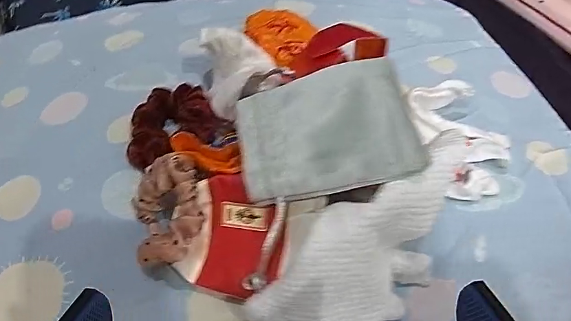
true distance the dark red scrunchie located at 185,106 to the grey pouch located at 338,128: 142mm
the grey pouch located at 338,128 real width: 92mm
